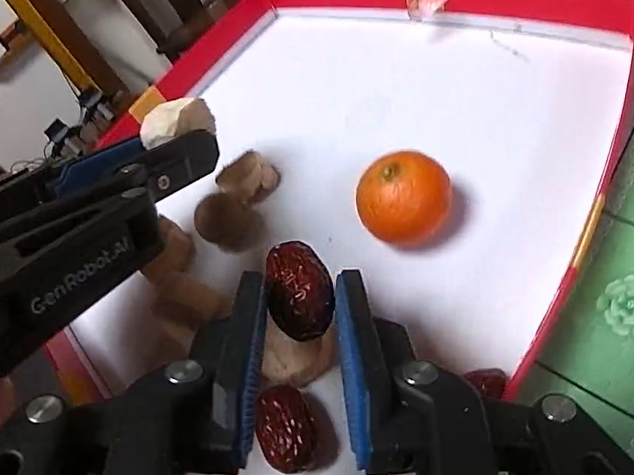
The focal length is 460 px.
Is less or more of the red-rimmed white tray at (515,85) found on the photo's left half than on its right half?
less

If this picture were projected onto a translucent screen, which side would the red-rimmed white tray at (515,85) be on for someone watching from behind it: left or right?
left

